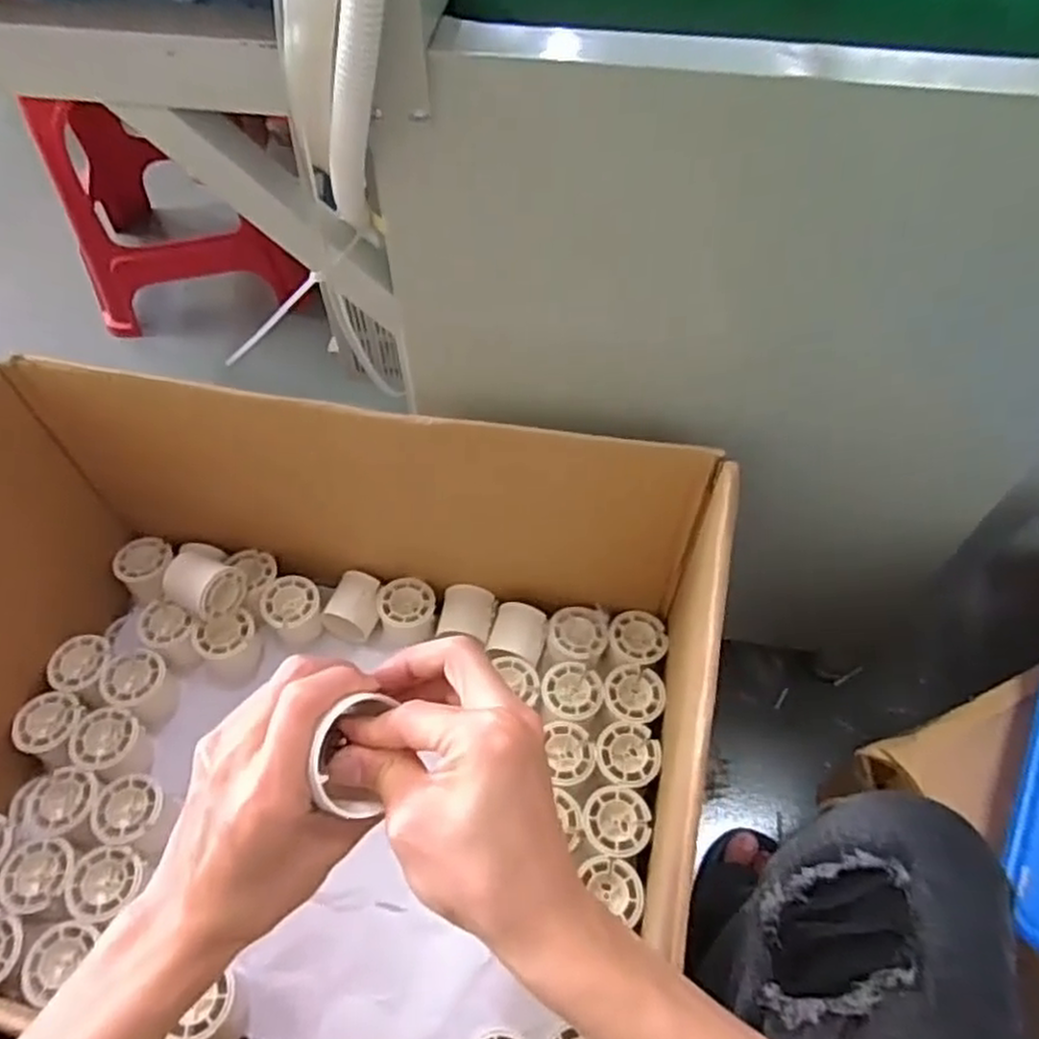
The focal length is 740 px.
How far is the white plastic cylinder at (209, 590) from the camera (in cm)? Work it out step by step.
Edges: (164, 573), (242, 603)
True size ≈ 7.9 cm
Size in pixels = sqrt((242 - 164)^2 + (603 - 573)^2) = 84 px
Depth = focal length * true size / size in pixels = 740 * 7.9 / 84 = 69.6 cm
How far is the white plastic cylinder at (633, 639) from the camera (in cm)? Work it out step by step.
Edges: (608, 639), (668, 639)
True size ≈ 5.8 cm
Size in pixels = 668 - 608 = 60 px
Depth = focal length * true size / size in pixels = 740 * 5.8 / 60 = 71.5 cm
